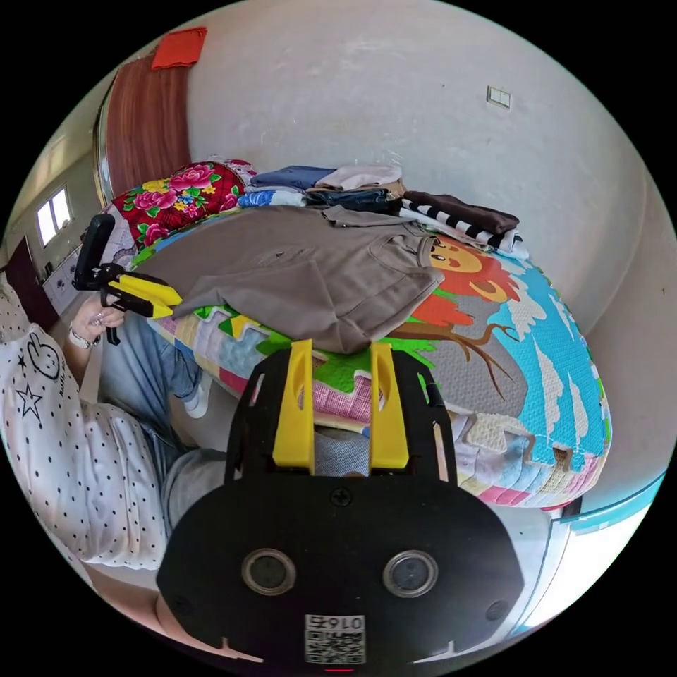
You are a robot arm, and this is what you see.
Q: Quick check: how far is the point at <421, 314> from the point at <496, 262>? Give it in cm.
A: About 43.7 centimeters apart.
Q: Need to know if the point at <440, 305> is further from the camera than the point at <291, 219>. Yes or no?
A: No.
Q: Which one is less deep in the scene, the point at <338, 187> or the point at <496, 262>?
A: It looks like the point at <496, 262> is nearer.
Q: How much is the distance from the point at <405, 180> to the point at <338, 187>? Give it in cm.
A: About 47.7 centimeters apart.
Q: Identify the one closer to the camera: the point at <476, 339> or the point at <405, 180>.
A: That's the point at <476, 339>.
